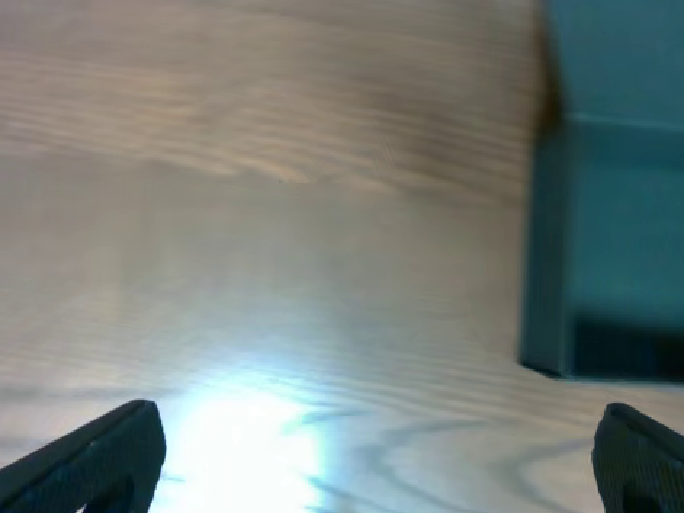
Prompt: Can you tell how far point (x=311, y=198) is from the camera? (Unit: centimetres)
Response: 40.0 cm

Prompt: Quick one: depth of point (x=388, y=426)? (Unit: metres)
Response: 0.382 m

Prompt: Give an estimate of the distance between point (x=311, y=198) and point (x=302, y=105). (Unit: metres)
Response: 0.081 m

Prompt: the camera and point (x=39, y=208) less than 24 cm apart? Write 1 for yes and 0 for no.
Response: 0

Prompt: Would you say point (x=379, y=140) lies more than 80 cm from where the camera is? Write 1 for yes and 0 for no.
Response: 0

